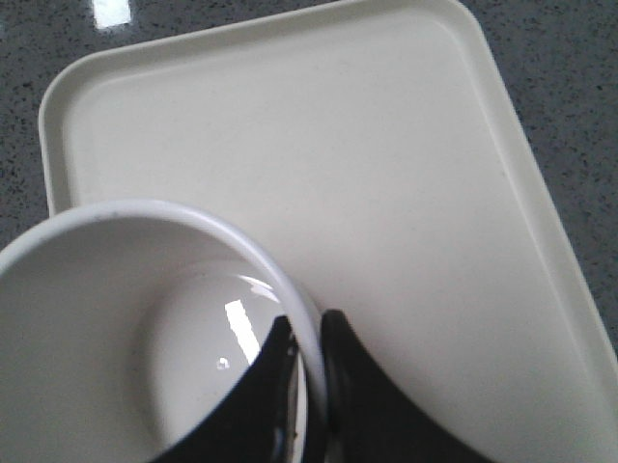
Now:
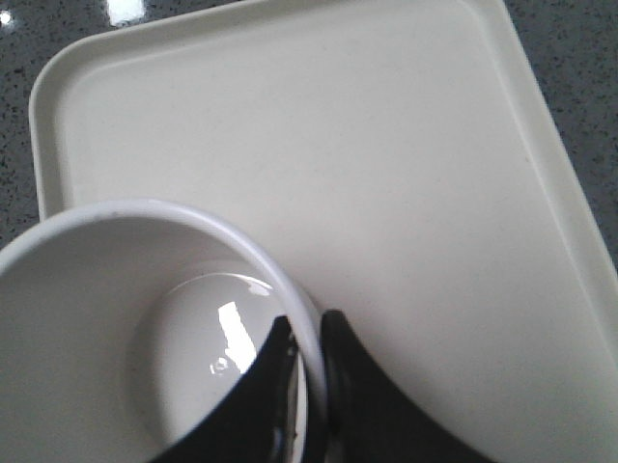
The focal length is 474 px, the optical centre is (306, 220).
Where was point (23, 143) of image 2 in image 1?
[32, 153]
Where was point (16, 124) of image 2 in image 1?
[26, 136]
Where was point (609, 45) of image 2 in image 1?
[578, 68]
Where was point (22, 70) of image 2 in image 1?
[30, 84]
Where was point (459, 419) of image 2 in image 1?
[443, 411]
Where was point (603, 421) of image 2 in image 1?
[575, 412]
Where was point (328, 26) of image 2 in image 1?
[321, 47]
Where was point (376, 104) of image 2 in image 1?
[365, 120]
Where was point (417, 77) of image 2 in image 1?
[404, 96]
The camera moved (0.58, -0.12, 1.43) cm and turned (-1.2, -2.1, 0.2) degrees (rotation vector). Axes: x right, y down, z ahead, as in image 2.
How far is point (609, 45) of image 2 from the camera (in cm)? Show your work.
Same point in image 1: (578, 68)
Lens distortion: small
Corrected for the turn = (578, 68) rotated by (1.2, 2.1, -0.2) degrees = (603, 52)
Shift in y = 52 − 45 = 7 px, too small to triangulate
Depth by eye ≈ 22.3 cm
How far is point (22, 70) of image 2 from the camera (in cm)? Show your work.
Same point in image 1: (30, 84)
Lens distortion: small
Corrected for the turn = (30, 84) rotated by (1.2, 2.1, -0.2) degrees = (51, 77)
Shift in x = 51 − 22 = 29 px
Pixels from centre = 51 − 306 = -255 px
Depth = (focal length × move right − pixels from centre × move ahead) / shift = (474 × 0.58 − (-255) × 1.43) / 29 = (274.92 − (-364.65)) / 29 = 639.57 / 29 = 22.1 cm
